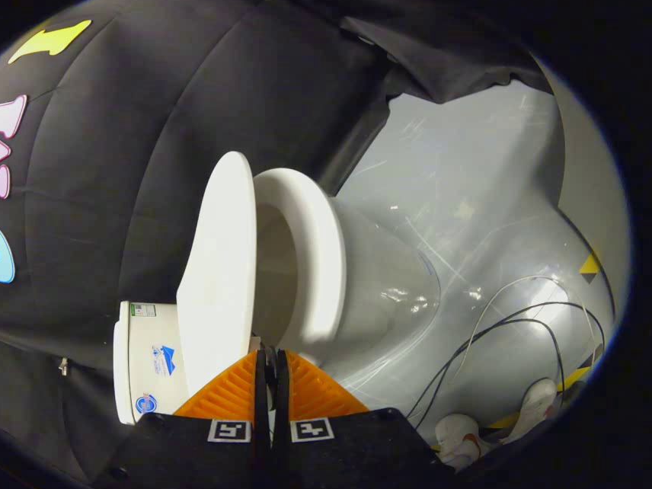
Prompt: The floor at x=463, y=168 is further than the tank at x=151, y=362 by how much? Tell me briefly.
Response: 7.0 in.

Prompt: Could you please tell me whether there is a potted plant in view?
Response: No, there isn't.

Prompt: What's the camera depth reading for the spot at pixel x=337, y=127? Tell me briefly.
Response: Approximately 27.2 in.

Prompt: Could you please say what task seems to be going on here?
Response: A gripper appears to be positioned at a toilet, perhaps to raise or lower its lid or seat.

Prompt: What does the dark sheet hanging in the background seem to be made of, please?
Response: Black fabric

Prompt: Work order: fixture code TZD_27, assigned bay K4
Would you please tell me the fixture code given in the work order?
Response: TZD_27

